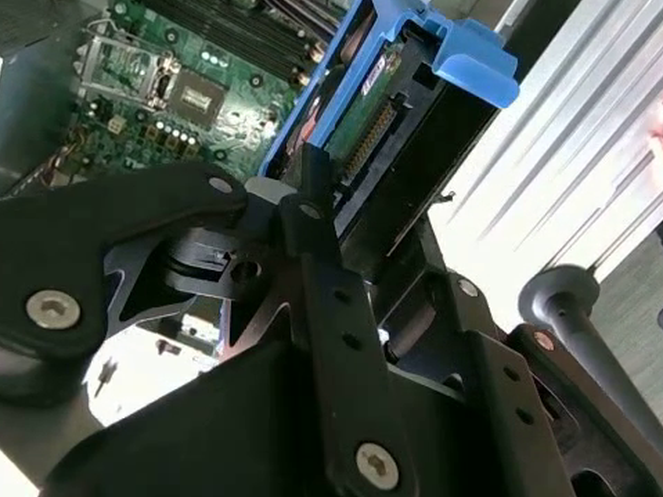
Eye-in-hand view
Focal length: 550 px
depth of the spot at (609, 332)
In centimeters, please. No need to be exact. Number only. 171
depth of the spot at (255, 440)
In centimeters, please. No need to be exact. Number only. 7
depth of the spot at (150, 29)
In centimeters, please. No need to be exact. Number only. 42
